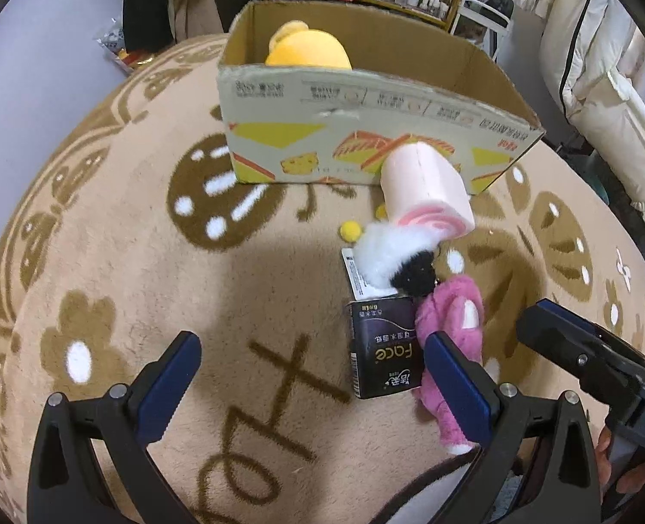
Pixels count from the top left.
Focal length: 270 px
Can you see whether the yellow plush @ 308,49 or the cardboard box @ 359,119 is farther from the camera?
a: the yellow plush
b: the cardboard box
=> a
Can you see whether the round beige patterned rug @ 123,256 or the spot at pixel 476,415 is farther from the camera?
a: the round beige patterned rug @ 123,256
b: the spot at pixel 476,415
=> a
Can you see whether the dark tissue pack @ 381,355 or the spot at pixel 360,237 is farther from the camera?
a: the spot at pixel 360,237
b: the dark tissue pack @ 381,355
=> a
